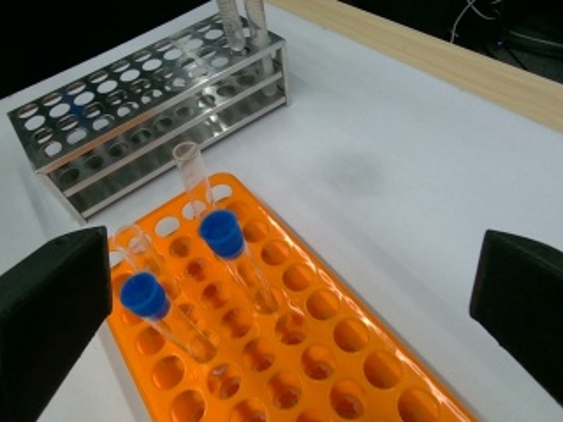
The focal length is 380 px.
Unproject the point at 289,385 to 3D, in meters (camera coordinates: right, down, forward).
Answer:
(0.004, 0.090, 0.197)

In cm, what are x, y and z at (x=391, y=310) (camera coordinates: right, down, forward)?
(7.3, 6.7, 26.4)

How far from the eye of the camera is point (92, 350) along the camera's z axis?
0.262 meters

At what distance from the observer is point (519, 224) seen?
29.6 centimetres

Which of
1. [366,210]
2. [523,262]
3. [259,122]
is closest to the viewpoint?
[523,262]

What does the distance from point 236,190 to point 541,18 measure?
183.8cm

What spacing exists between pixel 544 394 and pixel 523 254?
0.660ft

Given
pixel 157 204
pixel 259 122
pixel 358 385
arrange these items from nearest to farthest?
1. pixel 358 385
2. pixel 157 204
3. pixel 259 122

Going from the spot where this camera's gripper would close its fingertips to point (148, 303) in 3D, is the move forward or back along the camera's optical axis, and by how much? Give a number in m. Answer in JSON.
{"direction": "forward", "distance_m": 0.035}

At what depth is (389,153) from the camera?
13.89 inches

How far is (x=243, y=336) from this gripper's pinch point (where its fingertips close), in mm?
118

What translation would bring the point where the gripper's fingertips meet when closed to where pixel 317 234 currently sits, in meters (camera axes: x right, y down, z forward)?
(0.028, 0.012, 0.194)

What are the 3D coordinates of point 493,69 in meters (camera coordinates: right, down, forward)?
(0.238, -0.160, 0.448)

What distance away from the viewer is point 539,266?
0.250 ft

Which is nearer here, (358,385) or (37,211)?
(358,385)

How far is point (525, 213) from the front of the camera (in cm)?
30.1

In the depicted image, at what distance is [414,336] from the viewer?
9.90 inches

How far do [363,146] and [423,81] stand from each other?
0.118m

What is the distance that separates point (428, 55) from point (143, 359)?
46.0 centimetres

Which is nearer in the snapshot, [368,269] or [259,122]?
[368,269]

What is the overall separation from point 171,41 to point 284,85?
0.121 meters

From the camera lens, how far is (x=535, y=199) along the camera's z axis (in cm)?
30.8

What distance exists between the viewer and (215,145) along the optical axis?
38.3 cm

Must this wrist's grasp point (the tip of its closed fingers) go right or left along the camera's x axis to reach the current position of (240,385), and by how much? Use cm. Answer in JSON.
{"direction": "left", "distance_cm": 2.1}

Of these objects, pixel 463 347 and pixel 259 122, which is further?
pixel 259 122

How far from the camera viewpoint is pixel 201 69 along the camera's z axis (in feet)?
1.111

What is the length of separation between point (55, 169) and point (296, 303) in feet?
0.752
